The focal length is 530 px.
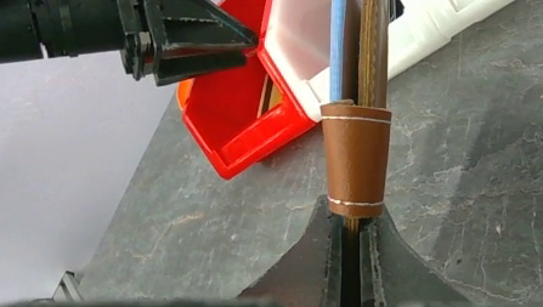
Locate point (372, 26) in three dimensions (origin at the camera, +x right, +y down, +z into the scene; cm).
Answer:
(2.3, -2.9, 11.8)

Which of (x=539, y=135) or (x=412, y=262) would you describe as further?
(x=539, y=135)

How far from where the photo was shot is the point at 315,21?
0.423 m

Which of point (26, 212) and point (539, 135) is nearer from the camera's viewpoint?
point (539, 135)

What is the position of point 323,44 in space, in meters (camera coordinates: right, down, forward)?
(0.043, -0.088, 0.418)

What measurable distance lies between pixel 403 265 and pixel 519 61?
0.237 metres

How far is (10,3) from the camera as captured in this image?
390 millimetres

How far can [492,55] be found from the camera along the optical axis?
0.304 meters

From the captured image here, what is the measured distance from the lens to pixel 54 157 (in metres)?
0.826

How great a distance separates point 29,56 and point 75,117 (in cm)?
43.9

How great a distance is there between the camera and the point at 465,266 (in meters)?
0.257

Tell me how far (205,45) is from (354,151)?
1.063 ft

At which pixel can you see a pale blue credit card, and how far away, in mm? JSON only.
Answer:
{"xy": [340, 35], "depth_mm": 119}

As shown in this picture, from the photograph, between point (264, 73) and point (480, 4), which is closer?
point (480, 4)

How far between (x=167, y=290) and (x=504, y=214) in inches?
14.75

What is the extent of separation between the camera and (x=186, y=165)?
2.121 ft

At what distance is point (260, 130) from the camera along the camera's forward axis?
16.76 inches

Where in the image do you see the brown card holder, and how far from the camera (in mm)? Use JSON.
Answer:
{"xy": [373, 23], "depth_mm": 118}

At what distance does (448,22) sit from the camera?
298 mm
